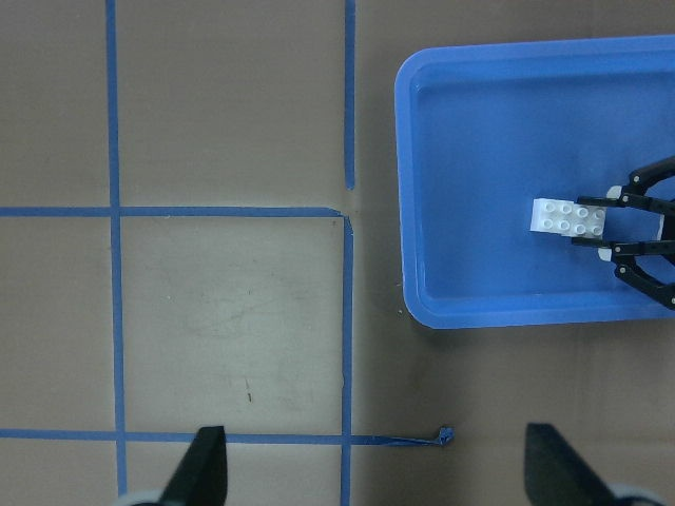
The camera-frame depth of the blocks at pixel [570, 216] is 0.47 meters.
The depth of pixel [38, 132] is 0.51 meters.
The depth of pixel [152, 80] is 0.50 meters.
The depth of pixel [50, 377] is 0.52 meters.
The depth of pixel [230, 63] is 0.49 meters.
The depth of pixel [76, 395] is 0.52 meters.
